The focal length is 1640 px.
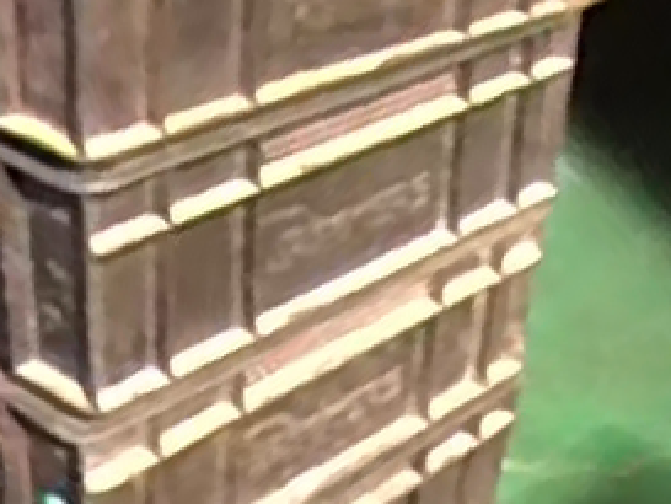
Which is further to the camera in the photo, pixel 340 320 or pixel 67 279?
pixel 340 320

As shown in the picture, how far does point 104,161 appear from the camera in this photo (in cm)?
65.1

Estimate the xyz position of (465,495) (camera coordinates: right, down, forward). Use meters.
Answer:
(0.080, 0.150, 1.000)

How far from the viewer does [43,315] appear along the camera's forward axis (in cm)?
71.4

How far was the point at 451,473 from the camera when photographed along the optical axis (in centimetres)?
97.4

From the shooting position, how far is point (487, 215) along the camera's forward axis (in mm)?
880

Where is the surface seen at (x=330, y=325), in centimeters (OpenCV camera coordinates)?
(-0.2, 3.7, 81.7)

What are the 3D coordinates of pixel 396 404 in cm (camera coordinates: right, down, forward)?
(3.4, 8.3, 89.4)

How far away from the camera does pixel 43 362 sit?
721 mm

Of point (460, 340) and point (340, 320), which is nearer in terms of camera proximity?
point (340, 320)

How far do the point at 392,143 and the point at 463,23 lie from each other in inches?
2.71

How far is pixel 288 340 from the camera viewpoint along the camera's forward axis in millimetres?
787

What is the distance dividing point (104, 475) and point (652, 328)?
2.015ft

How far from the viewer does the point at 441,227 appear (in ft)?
2.79

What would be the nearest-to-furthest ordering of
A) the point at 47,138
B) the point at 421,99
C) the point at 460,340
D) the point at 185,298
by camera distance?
the point at 47,138
the point at 185,298
the point at 421,99
the point at 460,340

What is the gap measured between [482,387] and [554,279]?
35.7cm

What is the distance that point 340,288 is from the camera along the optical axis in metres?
0.81

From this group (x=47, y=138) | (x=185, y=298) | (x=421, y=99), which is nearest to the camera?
(x=47, y=138)

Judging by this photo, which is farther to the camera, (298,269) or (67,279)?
(298,269)

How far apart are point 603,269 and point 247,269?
591 millimetres

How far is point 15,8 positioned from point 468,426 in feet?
1.39

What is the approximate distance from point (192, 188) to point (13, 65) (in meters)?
0.09

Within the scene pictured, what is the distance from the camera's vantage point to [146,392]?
2.381ft
